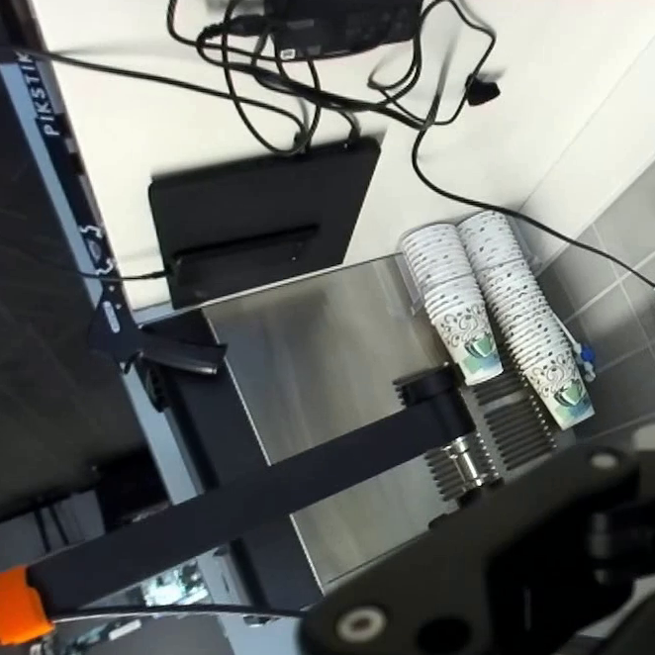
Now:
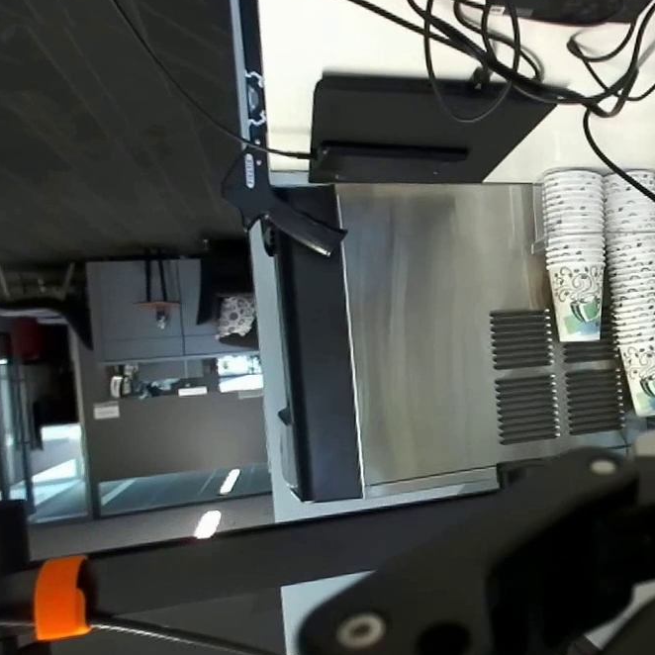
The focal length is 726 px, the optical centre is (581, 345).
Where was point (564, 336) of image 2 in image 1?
[469, 379]
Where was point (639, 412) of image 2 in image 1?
[563, 425]
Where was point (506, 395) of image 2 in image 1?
[433, 453]
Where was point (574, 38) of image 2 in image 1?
[371, 78]
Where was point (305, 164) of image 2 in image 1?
[164, 288]
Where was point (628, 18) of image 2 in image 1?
[406, 35]
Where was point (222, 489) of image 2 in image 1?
out of view
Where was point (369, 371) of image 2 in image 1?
hidden
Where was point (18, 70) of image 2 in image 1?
out of view
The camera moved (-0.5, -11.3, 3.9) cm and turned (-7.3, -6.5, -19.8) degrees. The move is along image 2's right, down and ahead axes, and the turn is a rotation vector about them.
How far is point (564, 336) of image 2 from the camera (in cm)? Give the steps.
Same point in image 1: (469, 379)
Lens distortion: small
Corrected for the turn = (469, 379) rotated by (7.3, 6.5, 19.8) degrees = (561, 263)
Parallax in y = 263 − 336 = -73 px
Pixels from centre = 263 − 345 = -82 px
Depth = (focal length × move down − pixels from centre × move ahead) ÷ parallax = (726 × (-11.3) − (-82) × 3.9) ÷ (-73) = (-8203.8 − (-319.8)) ÷ (-73) = -7884 ÷ (-73) = 108.0 cm
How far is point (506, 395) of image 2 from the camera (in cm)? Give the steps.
Same point in image 1: (433, 453)
Lens distortion: small
Corrected for the turn = (433, 453) rotated by (7.3, 6.5, 19.8) degrees = (505, 319)
Parallax in y = 319 − 395 = -76 px
Pixels from centre = 319 − 345 = -26 px
Depth = (focal length × move down − pixels from centre × move ahead) ÷ parallax = (726 × (-11.3) − (-26) × 3.9) ÷ (-76) = (-8203.8 − (-101.4)) ÷ (-76) = -8102.4 ÷ (-76) = 106.6 cm
